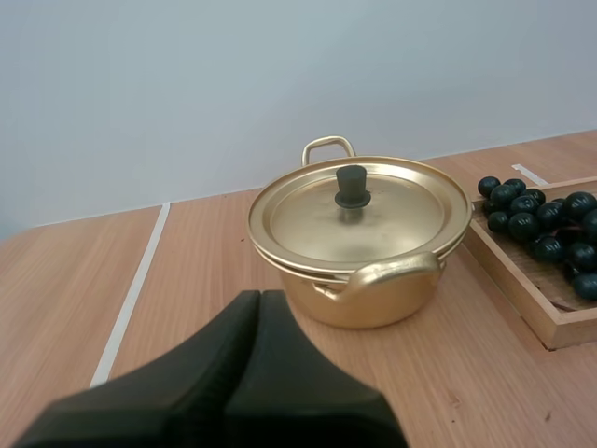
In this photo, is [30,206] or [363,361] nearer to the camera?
[363,361]

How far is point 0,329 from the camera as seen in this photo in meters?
0.328

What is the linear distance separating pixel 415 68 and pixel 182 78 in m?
0.274

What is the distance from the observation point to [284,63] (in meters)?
0.413

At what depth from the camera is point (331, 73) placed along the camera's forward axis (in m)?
0.425

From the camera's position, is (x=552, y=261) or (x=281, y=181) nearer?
(x=552, y=261)

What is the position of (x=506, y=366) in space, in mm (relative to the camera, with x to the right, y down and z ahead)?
(131, 93, 234)

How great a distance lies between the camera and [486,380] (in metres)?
0.228

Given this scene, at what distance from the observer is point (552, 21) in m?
0.420

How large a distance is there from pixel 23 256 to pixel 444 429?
0.481m

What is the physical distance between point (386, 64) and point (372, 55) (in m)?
0.021

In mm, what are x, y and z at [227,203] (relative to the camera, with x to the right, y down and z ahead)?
(-101, -25, 471)

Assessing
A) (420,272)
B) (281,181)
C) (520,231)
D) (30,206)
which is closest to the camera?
(420,272)

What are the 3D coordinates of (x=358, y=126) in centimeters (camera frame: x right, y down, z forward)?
(6.9, -12.4, 46.6)

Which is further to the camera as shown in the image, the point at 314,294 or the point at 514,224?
the point at 514,224

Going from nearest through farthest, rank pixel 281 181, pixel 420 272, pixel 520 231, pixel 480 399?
pixel 420 272
pixel 480 399
pixel 520 231
pixel 281 181

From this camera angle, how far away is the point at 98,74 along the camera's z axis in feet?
1.301

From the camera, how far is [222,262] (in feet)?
1.205

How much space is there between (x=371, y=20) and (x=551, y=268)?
0.309m

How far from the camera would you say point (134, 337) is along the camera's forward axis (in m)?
0.299

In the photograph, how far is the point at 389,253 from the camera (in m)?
0.235

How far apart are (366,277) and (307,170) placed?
0.175 m

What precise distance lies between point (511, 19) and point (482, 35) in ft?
0.113
